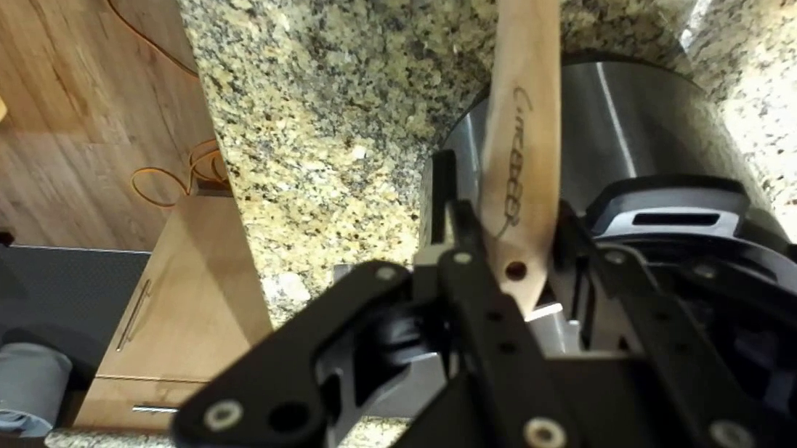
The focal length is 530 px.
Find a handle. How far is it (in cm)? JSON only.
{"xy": [518, 196], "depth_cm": 14.9}
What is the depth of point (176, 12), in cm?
136.7
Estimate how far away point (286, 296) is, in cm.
69.7
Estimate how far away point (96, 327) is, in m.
2.60
